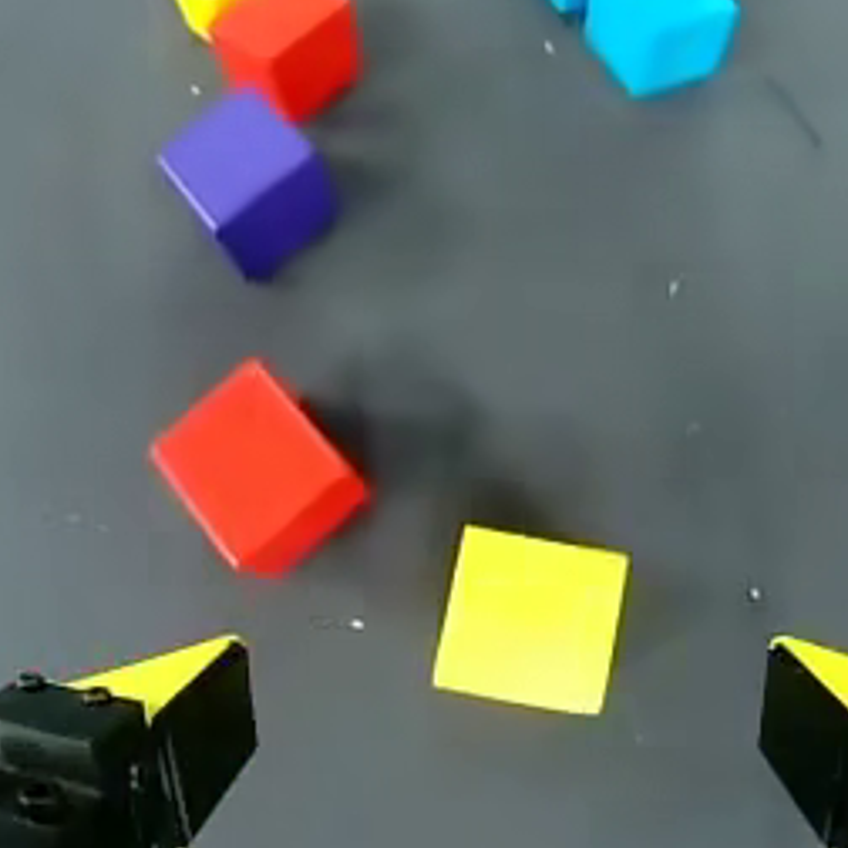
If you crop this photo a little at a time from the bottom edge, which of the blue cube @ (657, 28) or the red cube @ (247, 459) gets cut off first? the red cube
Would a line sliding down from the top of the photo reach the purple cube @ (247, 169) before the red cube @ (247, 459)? yes
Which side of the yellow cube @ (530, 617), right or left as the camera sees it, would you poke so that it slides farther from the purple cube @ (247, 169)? left
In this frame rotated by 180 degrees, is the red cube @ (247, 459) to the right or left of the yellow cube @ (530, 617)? right
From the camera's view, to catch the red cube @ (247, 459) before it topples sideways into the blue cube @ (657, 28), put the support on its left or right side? right
